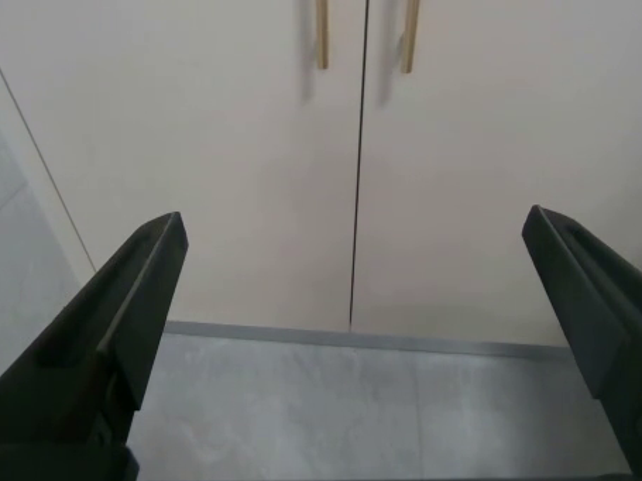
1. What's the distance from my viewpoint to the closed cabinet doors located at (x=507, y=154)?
53.3cm
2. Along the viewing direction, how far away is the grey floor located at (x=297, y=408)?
80.7cm
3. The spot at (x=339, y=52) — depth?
46.9cm
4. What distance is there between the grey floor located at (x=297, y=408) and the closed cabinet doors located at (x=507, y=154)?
55.1cm
